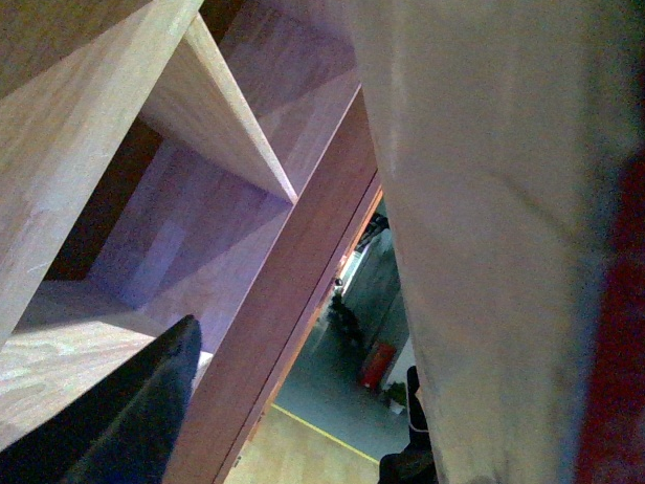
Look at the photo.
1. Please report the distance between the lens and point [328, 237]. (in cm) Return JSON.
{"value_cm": 85.4}
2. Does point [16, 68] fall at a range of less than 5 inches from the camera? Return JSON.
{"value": false}
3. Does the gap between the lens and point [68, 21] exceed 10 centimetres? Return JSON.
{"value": true}
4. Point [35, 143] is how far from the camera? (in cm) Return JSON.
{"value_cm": 19.0}
